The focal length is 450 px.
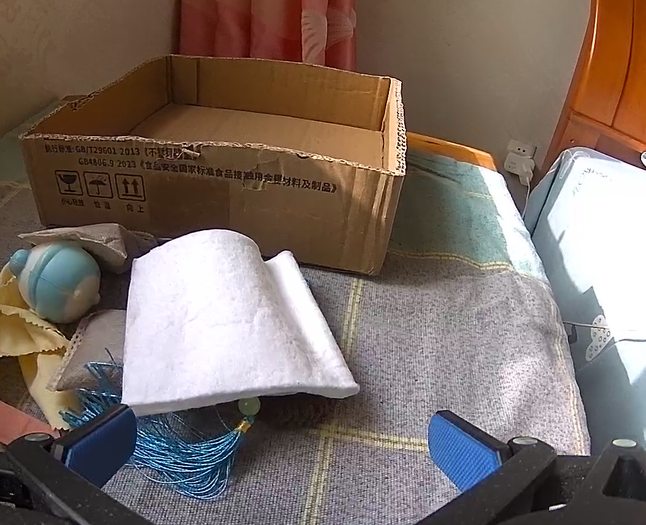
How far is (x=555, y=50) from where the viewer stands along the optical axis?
41.47 inches

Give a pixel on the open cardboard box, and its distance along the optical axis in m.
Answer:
(214,174), 0.257 m

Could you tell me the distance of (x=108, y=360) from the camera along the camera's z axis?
19.0 cm

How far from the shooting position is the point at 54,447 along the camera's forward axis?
0.082 meters

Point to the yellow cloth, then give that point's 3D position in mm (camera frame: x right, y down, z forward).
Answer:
[0, 338], at (-178, 39, 204)

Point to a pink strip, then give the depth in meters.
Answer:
(0, 418), 0.175 meters

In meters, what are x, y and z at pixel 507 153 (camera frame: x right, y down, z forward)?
(0.556, -0.335, 1.268)

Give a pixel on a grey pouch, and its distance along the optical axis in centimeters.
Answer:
(92, 345), 20.1 centimeters

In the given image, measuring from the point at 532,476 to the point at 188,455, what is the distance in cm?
15.1

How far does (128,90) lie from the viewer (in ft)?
1.266

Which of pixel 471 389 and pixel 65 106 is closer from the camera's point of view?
pixel 471 389

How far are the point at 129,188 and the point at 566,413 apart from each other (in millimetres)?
301

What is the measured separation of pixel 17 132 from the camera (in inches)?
16.76

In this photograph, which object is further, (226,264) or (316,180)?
(316,180)

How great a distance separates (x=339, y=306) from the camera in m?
0.276

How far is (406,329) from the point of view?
269 mm

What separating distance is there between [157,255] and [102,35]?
558mm

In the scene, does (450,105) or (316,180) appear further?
(450,105)

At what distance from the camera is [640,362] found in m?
0.551

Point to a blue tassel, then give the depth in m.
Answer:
(182, 455), 0.177 m

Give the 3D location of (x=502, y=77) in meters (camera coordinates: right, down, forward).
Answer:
(0.509, -0.526, 1.141)

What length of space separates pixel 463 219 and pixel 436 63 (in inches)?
37.61
